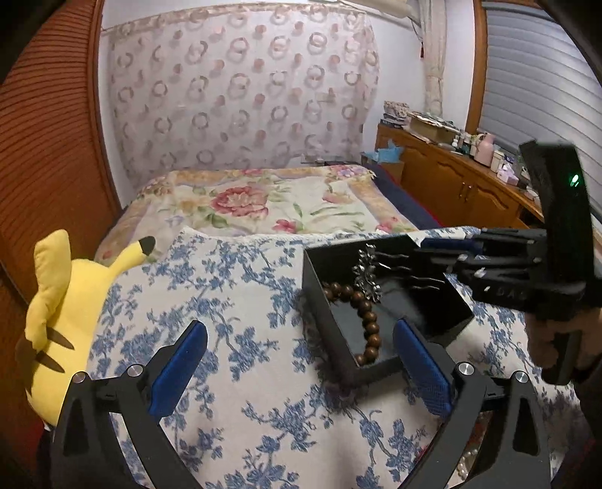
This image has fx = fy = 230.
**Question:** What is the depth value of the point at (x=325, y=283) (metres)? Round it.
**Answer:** Somewhere near 0.25 m.

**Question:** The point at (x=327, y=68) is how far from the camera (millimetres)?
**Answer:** Approximately 1449 mm.

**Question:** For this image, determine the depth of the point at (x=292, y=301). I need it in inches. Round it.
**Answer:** I'd estimate 10 in.

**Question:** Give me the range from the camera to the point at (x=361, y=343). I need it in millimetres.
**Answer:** I'd say 206 mm.

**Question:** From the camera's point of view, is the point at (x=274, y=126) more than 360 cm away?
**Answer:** no

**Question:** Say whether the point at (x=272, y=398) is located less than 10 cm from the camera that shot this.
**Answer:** no

